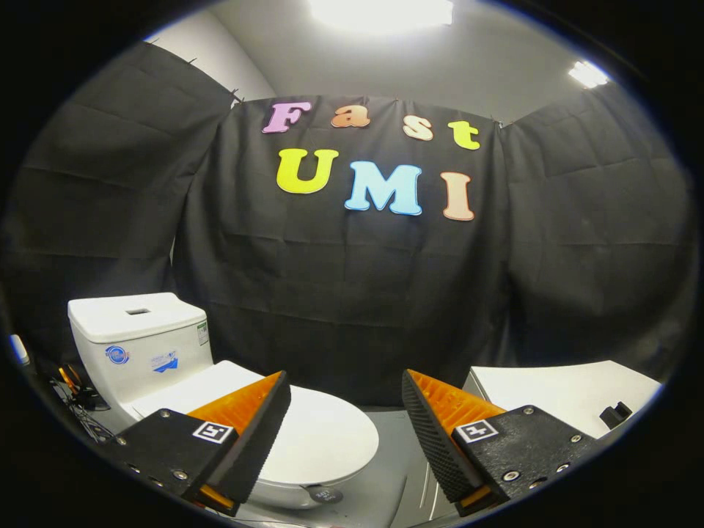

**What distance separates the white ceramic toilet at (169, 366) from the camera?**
Its depth is about 0.378m.

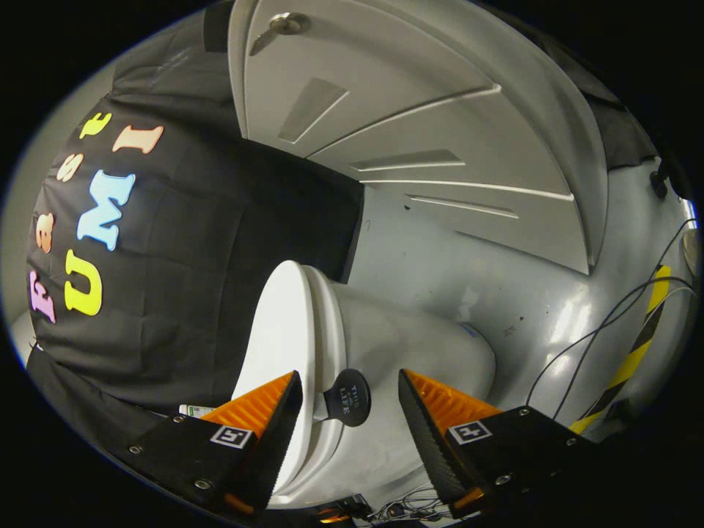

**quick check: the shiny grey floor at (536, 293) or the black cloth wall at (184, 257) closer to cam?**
That's the shiny grey floor.

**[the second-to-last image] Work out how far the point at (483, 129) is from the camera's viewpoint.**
The camera is 1.144m from the point at (483, 129).

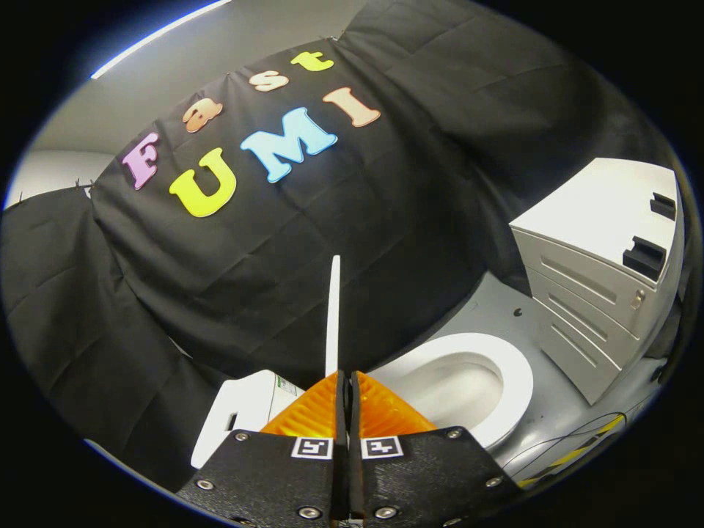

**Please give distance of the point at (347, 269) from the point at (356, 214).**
Approximately 0.268m.

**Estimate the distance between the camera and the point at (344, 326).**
I'd say 1.038m.

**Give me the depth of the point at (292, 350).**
Around 0.999m.

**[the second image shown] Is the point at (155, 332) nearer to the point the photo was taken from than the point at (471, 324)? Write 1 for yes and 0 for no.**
0

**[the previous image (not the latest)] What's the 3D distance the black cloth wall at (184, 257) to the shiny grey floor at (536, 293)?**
Approximately 1.111m.

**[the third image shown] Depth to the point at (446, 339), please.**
It's 0.479m away.

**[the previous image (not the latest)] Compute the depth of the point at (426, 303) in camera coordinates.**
Close to 0.644m.

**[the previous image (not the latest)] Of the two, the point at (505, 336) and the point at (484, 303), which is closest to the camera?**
The nearer one is the point at (505, 336).

